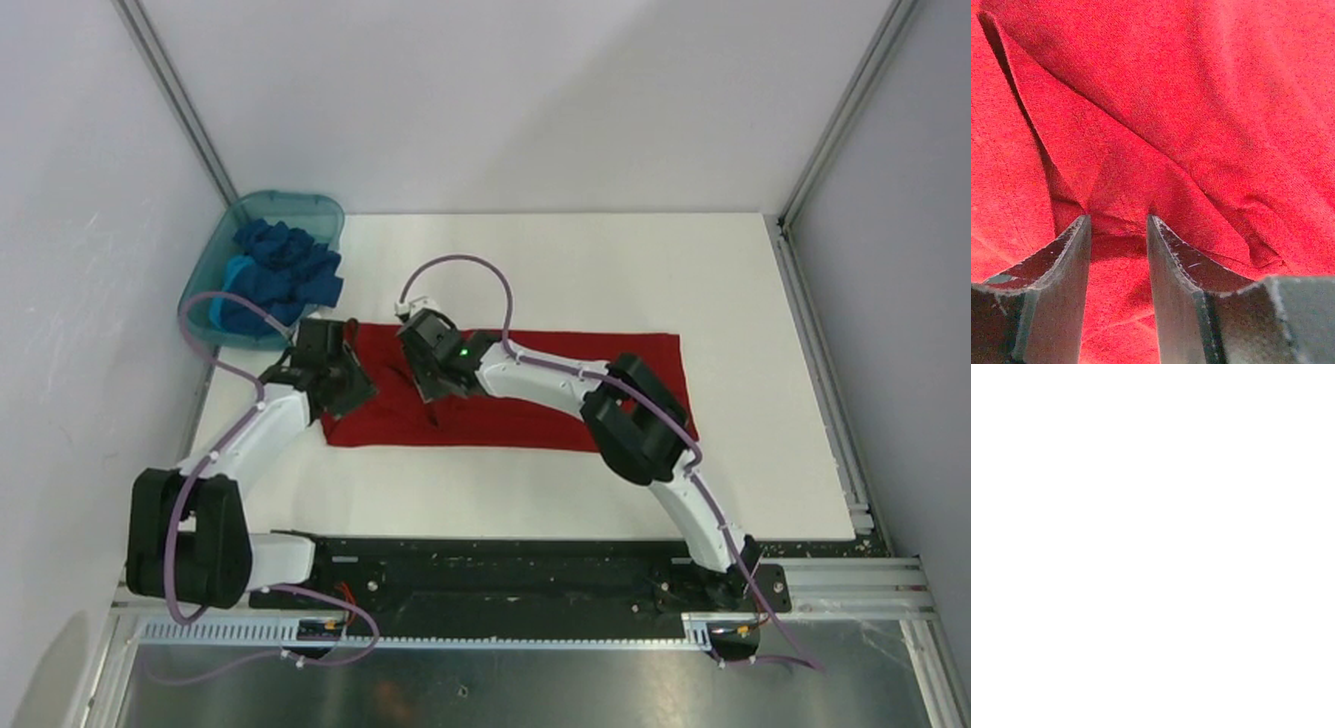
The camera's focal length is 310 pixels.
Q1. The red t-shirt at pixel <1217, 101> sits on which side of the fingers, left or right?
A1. From what I can see, right.

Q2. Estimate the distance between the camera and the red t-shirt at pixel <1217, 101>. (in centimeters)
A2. Looks like 13.4cm.

